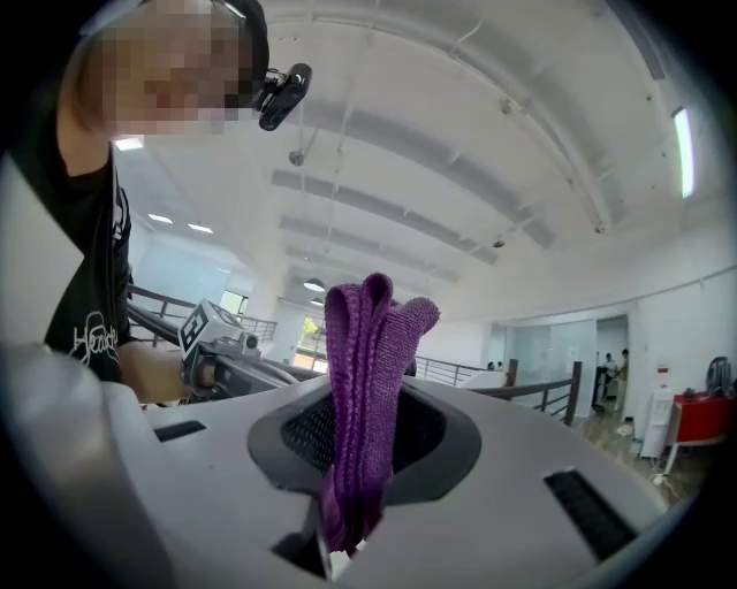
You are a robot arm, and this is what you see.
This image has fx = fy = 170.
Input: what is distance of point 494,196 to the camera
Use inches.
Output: 92.6
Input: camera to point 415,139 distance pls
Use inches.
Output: 74.1
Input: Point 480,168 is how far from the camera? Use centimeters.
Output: 198.0
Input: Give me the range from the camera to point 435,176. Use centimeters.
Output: 226.1
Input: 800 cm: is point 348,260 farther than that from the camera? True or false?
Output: false
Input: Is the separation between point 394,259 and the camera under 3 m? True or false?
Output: false
